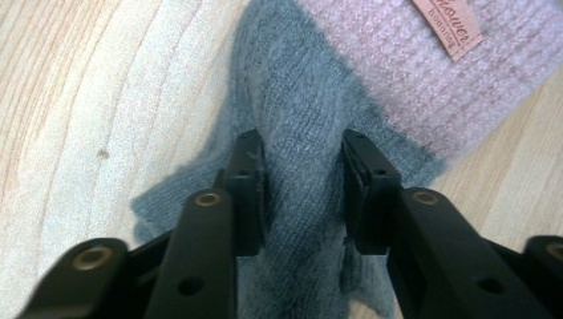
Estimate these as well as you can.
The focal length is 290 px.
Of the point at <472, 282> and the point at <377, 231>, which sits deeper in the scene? The point at <377, 231>
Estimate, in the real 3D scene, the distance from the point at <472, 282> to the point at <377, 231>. ~3.3 cm
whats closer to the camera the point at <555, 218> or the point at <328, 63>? The point at <328, 63>
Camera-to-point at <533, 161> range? ~12.2 cm
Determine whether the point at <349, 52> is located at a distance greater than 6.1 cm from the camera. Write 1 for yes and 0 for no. 1
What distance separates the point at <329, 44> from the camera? ~9.7 cm
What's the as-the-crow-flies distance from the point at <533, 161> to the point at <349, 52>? ~9.6 cm
